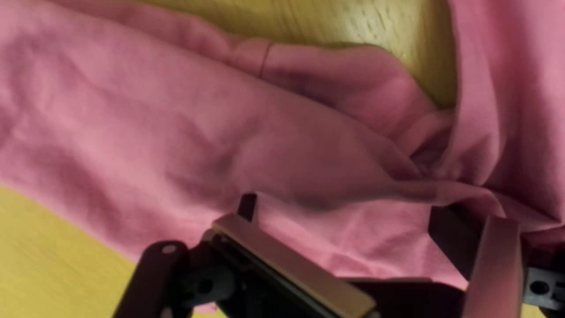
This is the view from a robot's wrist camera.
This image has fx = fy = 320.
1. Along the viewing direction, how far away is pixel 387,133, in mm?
141 millimeters.
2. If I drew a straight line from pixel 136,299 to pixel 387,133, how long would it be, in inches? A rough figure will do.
4 inches.
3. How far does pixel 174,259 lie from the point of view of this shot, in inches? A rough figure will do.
4 inches.
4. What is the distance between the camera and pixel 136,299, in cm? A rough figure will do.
8 centimeters.
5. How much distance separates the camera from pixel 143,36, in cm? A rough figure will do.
13 centimeters.
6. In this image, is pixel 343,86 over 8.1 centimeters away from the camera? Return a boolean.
True
